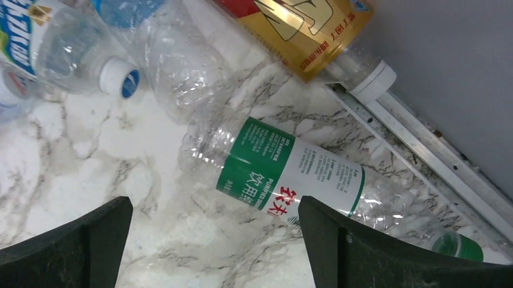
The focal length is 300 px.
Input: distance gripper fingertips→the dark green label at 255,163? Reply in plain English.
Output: Distance from the fingertips to the dark green label at 255,163: 59 millimeters.
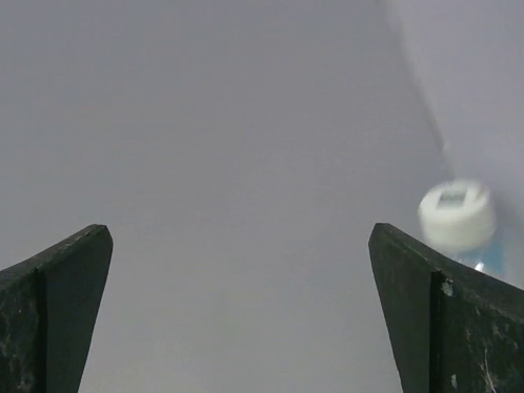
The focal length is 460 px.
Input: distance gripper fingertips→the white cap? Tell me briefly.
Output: Distance from the fingertips to the white cap: 110 millimeters.
